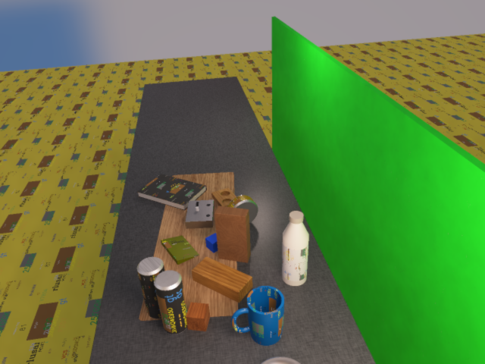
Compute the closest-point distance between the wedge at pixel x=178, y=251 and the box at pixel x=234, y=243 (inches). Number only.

2

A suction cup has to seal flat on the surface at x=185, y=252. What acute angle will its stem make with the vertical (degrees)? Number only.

13

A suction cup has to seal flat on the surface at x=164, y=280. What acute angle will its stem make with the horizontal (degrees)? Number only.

90

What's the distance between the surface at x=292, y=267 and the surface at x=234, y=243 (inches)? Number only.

6

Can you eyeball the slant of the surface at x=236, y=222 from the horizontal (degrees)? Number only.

90

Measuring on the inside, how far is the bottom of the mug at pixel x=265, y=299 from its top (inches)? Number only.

3

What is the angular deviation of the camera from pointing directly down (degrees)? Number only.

59

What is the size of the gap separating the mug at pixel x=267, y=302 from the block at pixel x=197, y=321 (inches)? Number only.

2

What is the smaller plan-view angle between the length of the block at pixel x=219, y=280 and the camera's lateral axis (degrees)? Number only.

34

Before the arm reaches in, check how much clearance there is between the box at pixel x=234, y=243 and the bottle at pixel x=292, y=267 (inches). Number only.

4

